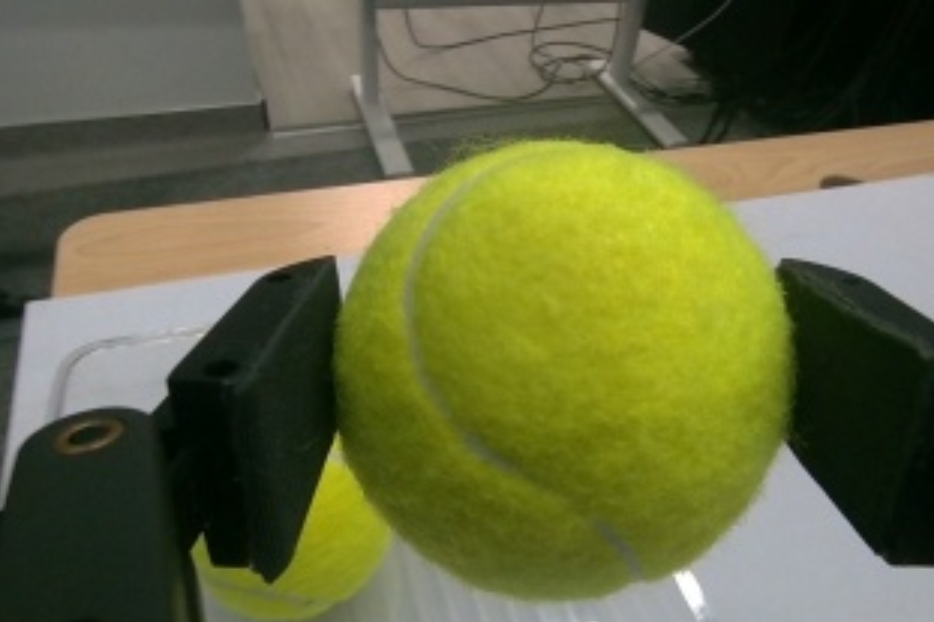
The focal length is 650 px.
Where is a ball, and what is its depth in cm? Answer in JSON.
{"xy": [560, 368], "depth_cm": 8.4}
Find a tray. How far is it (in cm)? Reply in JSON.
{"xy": [103, 359], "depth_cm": 21.0}
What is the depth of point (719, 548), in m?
0.264
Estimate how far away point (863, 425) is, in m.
0.088
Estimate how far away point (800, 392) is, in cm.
10.2
